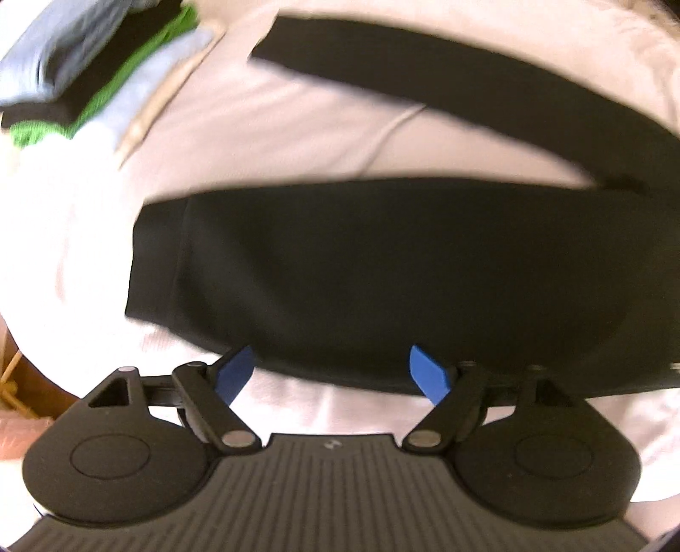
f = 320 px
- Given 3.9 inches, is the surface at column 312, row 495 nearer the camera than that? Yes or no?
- yes
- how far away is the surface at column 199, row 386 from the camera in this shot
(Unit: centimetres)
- 8.2 centimetres
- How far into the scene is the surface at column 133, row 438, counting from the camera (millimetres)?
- 52 millimetres
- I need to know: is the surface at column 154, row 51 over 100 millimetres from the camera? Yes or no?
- yes
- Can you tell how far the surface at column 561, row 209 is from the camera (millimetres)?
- 227 millimetres
